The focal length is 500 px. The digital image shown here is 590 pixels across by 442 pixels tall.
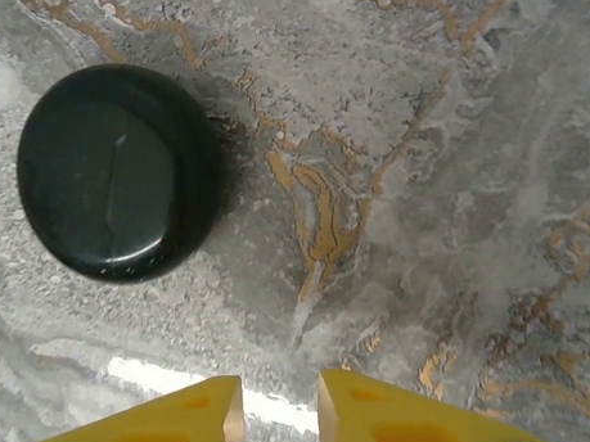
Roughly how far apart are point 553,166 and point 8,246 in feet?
0.455

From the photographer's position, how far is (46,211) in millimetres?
108

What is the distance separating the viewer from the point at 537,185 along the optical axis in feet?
0.331

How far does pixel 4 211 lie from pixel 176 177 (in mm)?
70

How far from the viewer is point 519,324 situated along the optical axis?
106mm

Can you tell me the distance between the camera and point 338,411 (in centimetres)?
7.4

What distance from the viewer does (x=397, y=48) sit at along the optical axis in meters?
0.103

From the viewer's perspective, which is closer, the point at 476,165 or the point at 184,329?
the point at 476,165

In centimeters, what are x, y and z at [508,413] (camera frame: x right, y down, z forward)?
(4.6, 4.1, 11.0)

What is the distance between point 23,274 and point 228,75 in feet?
0.270

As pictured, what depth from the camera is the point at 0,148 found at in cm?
13.4

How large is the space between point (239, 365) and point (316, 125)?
62mm

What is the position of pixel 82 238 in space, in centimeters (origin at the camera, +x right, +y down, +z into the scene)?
(-4.6, 0.4, 10.6)

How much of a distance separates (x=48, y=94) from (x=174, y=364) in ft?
0.239

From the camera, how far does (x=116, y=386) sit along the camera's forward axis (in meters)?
0.137

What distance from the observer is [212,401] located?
0.079 m

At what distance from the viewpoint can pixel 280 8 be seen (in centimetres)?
10.8

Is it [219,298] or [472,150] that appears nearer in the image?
[472,150]

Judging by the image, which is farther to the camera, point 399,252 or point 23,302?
point 23,302

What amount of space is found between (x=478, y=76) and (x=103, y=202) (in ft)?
0.264

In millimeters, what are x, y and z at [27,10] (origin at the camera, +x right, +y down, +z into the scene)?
(-69, -54, 124)
